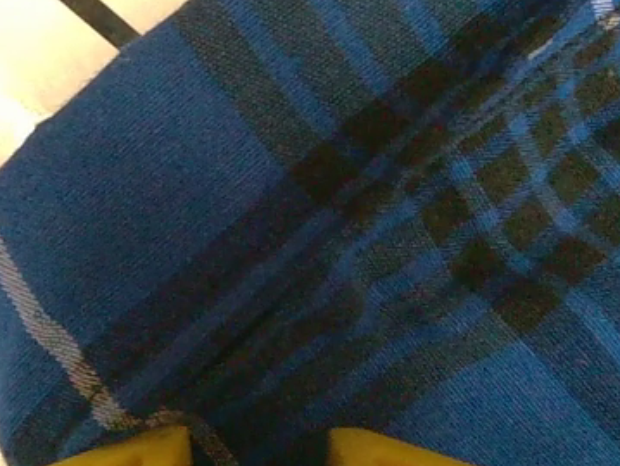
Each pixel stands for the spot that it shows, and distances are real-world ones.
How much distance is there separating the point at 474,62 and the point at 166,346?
57 mm

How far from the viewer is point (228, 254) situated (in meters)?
0.092

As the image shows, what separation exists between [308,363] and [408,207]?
0.083 ft

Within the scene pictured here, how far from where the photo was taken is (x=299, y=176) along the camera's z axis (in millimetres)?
93

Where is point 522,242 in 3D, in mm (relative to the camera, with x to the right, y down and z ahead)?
(29, 1, 99)

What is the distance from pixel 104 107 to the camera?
88 millimetres

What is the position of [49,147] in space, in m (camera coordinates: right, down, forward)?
(-0.034, -0.011, 0.087)

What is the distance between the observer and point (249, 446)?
0.091 meters

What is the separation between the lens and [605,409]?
93 millimetres

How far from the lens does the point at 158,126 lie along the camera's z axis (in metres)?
0.089

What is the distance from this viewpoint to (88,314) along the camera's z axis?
8.7cm

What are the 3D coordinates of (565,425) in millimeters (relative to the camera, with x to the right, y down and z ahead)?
(33, 25, 93)

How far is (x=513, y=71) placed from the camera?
9.5 centimetres

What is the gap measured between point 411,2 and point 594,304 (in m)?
0.048

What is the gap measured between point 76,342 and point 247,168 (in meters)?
0.032

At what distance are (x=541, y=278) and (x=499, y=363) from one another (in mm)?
14

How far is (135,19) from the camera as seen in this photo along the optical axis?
0.329 ft

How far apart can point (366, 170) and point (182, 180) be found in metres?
0.026
